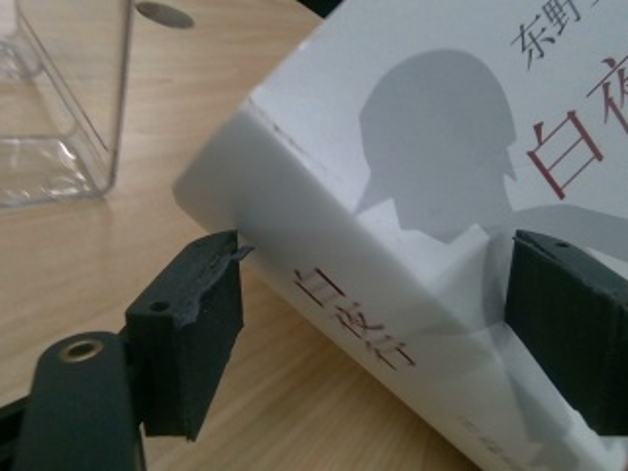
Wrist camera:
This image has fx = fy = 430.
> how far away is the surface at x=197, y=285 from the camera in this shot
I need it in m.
roughly 0.074 m
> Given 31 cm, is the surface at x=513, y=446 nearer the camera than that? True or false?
true
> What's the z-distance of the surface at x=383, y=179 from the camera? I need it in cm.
roughly 9.4 cm
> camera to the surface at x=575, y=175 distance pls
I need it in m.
roughly 0.106 m
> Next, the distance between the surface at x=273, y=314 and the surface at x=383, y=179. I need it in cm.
roughly 11.3 cm
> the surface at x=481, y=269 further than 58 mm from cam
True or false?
true
